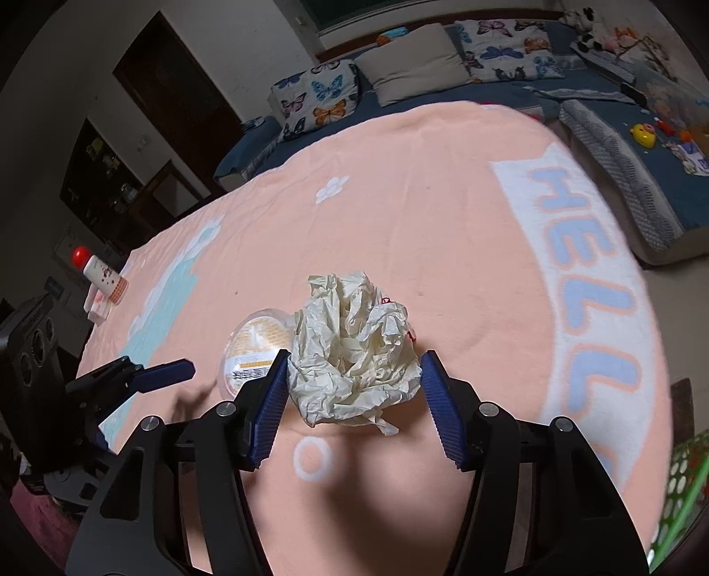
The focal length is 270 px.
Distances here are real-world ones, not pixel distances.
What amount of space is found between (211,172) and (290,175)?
249.0 centimetres

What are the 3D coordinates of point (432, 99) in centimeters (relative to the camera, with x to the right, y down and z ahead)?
(40.2, -99.3, 116.9)

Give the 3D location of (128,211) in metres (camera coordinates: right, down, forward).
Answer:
(-2.103, -0.687, 1.779)

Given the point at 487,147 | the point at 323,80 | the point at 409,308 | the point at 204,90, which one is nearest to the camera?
the point at 409,308

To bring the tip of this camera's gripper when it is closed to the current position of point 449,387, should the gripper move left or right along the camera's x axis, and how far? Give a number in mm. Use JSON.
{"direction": "right", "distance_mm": 31}

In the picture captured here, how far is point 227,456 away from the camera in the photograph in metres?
0.053

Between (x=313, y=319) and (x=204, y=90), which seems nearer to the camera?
(x=313, y=319)

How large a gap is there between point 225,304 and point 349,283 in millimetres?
177

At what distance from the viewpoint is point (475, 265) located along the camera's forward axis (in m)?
0.166

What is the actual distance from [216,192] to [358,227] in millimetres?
2801

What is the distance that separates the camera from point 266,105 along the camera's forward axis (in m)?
1.677

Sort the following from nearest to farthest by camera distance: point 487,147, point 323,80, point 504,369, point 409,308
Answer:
point 504,369 → point 409,308 → point 487,147 → point 323,80

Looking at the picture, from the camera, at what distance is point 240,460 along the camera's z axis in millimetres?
59

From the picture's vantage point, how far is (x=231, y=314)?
24.6cm

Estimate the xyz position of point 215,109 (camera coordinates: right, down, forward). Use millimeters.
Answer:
(-1197, -1489, 1714)

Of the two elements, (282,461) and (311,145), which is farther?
(311,145)

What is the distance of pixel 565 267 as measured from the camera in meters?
0.136

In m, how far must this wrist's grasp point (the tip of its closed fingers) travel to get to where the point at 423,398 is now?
0.042

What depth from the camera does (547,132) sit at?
0.215m

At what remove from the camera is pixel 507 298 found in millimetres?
144

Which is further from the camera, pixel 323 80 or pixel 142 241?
pixel 142 241

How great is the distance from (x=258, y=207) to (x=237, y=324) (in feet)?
0.630

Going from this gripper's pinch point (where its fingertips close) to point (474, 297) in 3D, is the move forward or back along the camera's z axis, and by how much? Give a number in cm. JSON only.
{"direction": "forward", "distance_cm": 2.5}

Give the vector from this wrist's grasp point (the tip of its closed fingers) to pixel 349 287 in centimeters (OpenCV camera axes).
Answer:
(-0.5, -3.6, 1.3)

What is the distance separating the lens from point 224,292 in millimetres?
274

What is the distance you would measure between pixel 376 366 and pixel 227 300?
20.8cm

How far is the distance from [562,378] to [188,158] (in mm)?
2963
